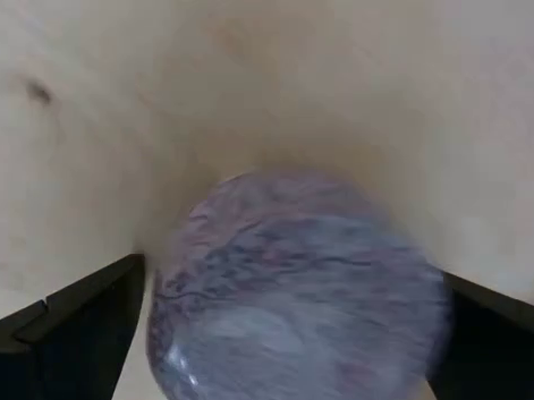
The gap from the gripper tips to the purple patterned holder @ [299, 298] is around 0.03 m.
